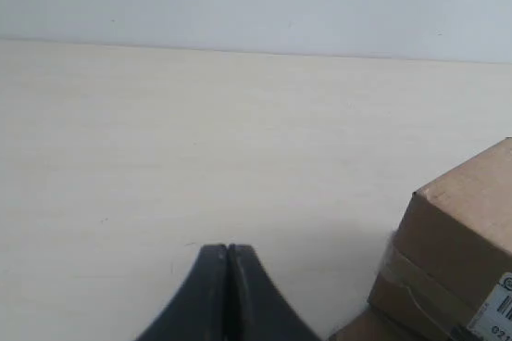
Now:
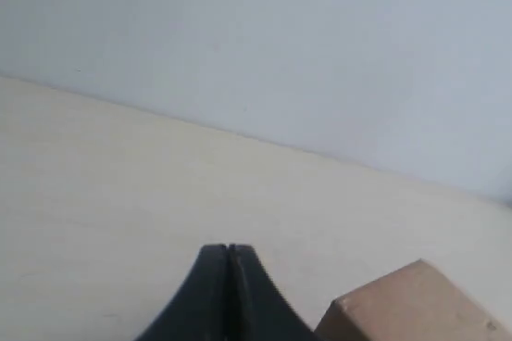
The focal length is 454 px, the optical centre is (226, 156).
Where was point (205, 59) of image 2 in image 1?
out of view
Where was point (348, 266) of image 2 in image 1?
[428, 163]
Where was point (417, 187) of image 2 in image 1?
[495, 70]
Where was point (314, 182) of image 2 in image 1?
[377, 85]
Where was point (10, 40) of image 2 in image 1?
[44, 5]
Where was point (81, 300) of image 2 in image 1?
[162, 235]
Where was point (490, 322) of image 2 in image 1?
out of view
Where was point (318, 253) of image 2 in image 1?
[393, 155]
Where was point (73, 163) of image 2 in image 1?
[129, 112]
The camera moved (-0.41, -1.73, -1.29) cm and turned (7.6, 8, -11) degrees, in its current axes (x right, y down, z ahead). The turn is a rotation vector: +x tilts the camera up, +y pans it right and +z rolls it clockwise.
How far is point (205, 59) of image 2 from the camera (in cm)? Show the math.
Same point in image 1: out of view, so can't triangulate
Depth ≈ 65.9 cm
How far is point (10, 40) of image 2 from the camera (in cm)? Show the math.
Same point in image 1: (44, 5)
Lens distortion: small
With the camera's turn undone = (44, 5) rotated by (-7.6, -8, 11) degrees = (3, 24)
Disparity in y = 24 − 40 = -16 px
Pixels from centre = 24 − 156 = -132 px
Depth = (focal length × move down − pixels from centre × move ahead) ÷ disparity = (454 × (-1.73) − (-132) × (-1.29)) ÷ (-16) = (-785.42 − 170.28) ÷ (-16) = -955.7 ÷ (-16) = 59.7 cm
